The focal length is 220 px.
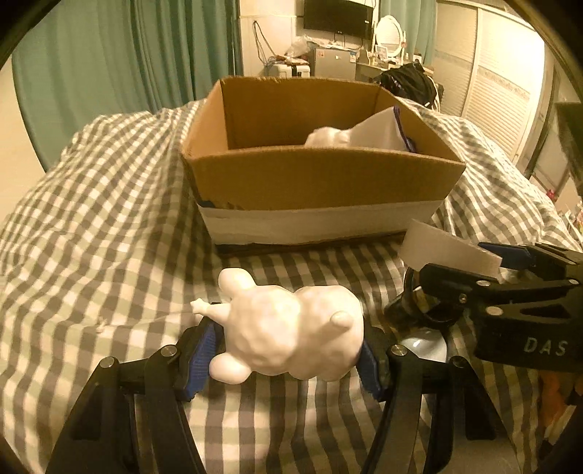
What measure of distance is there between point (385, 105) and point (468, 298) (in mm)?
269

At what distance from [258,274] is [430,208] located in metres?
0.174

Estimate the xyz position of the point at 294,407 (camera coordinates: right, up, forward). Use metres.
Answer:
(0.007, -0.099, 0.115)

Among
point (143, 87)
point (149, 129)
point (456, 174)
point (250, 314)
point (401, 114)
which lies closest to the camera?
point (250, 314)

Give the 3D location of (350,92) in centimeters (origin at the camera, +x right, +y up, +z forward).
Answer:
(9.2, 21.3, 23.9)

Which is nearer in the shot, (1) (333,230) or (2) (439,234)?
(2) (439,234)

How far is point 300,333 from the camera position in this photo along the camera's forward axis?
88 mm

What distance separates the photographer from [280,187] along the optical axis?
0.136 m

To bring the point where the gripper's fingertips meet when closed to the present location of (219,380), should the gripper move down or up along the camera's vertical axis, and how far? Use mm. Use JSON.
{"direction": "down", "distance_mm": 22}

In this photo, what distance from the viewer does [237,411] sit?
10.0 centimetres

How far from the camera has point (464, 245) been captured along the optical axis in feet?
0.328

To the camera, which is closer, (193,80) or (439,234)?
(439,234)

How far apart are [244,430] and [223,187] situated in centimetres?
14.4

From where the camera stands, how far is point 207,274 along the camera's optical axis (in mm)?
182

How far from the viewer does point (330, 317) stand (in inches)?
3.30

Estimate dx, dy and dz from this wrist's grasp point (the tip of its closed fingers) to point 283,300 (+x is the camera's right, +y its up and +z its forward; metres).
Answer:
(0.000, 0.013, -0.036)

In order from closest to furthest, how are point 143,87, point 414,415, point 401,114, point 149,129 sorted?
point 414,415 < point 401,114 < point 149,129 < point 143,87

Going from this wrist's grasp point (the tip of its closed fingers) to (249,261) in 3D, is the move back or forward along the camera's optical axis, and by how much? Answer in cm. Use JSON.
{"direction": "forward", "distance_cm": 6.9}

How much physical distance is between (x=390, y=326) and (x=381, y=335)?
0.099m

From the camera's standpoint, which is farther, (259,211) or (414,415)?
(259,211)

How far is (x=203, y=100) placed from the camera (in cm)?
40.7

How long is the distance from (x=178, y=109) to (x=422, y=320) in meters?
0.555

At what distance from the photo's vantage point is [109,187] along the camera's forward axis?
16.7 centimetres

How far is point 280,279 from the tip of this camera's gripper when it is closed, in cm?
6.0

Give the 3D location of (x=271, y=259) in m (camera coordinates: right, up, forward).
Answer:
(-0.010, -0.008, 0.201)

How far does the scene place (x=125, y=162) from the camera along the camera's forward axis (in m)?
0.201

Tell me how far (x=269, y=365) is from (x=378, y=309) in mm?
128
